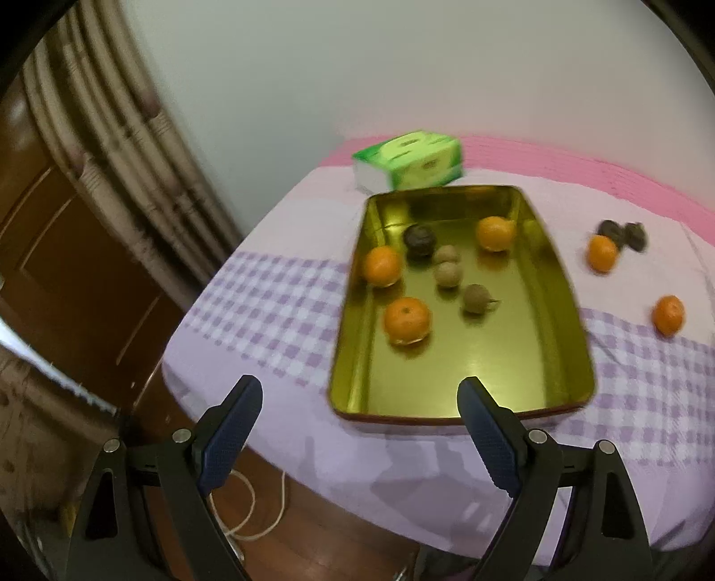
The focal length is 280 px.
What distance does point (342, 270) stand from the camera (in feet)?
0.981

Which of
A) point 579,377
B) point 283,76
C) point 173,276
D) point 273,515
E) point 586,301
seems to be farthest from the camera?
point 173,276

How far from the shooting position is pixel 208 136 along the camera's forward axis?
71.1cm

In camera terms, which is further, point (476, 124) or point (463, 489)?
point (476, 124)

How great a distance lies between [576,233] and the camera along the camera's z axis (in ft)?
0.805

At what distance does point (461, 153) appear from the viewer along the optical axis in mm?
336

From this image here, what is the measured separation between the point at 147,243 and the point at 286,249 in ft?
2.606

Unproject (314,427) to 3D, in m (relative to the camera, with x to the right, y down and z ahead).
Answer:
(-0.035, 0.101, 0.204)

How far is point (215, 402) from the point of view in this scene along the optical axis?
239 millimetres

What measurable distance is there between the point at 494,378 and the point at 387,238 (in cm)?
19.3

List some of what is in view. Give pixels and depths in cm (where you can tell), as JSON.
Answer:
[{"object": "white cord", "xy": [253, 500]}, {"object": "gold tin tray", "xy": [568, 322], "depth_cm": 16.6}, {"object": "dark round fruit", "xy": [420, 240], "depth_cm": 26.9}, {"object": "green tissue pack", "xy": [409, 161], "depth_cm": 30.9}]

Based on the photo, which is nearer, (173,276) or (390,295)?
(390,295)

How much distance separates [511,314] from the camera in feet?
0.704

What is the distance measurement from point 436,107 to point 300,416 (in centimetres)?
57.0

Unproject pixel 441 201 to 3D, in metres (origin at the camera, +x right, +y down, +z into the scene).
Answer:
(0.094, -0.113, 0.286)

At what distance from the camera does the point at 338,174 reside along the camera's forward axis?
0.461 metres

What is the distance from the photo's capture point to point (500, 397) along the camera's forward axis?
177 mm

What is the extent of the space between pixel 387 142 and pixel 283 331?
0.297 metres
